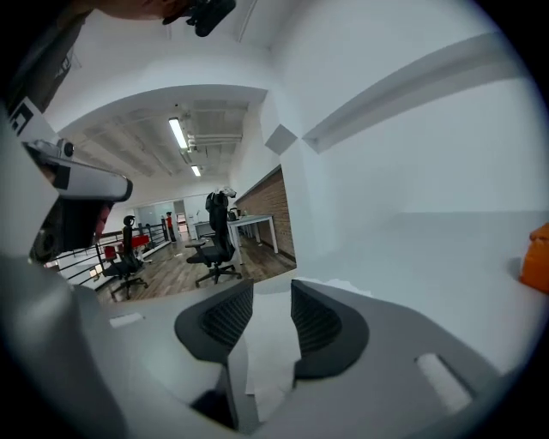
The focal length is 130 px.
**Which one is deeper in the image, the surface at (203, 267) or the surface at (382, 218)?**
the surface at (203, 267)

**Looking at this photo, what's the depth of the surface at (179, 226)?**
5.01 m

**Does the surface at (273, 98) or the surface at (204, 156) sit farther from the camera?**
the surface at (204, 156)

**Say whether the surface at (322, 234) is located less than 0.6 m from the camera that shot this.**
nope

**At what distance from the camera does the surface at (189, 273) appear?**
1.93 m

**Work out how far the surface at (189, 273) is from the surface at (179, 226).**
4.10 m

